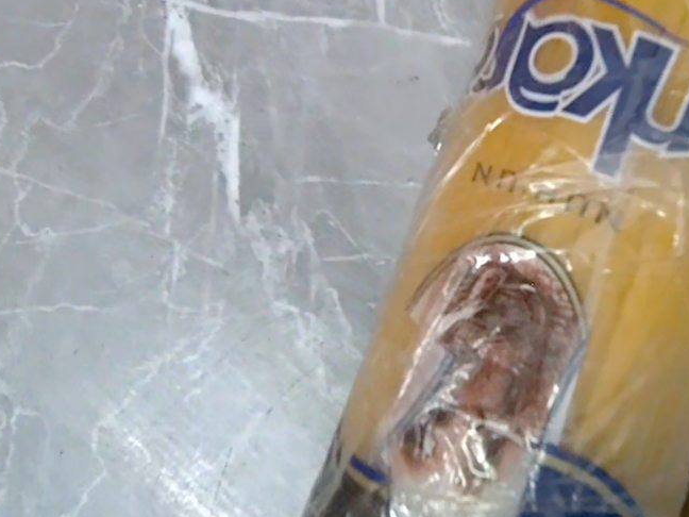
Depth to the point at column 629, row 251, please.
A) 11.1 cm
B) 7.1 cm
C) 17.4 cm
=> A
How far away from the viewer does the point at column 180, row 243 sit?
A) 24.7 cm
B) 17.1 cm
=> B
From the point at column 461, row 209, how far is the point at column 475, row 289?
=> 1.4 cm
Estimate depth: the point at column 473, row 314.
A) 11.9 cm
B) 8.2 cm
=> A
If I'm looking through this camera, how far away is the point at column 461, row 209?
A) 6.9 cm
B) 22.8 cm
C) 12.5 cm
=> C
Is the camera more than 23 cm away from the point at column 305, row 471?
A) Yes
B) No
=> B
